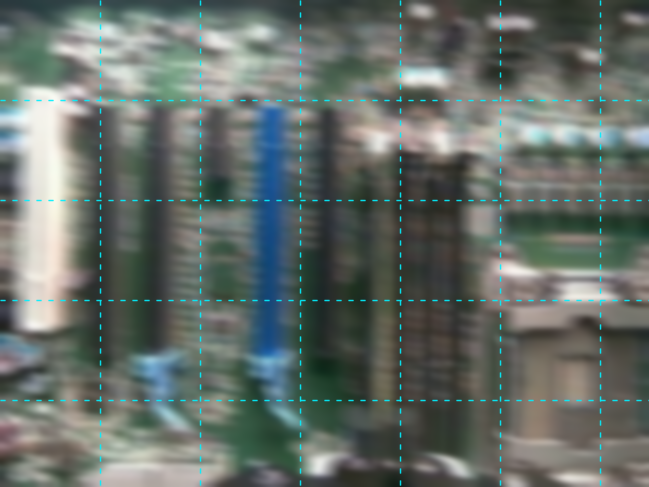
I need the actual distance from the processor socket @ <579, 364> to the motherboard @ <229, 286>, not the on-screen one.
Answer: Approx. 13.6 cm
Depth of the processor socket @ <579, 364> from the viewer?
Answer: Approx. 18.9 cm
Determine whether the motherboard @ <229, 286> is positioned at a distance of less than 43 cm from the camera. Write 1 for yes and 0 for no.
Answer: 1
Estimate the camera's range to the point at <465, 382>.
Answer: Approx. 19.1 cm
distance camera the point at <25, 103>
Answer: Approx. 18.3 cm
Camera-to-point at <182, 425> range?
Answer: Approx. 18.5 cm
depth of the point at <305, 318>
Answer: Approx. 19.5 cm
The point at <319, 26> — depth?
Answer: Approx. 19.3 cm
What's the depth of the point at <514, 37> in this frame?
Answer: Approx. 18.3 cm
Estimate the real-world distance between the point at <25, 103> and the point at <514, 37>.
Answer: Approx. 17.7 cm
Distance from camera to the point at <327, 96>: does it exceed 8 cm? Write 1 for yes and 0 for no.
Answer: 1
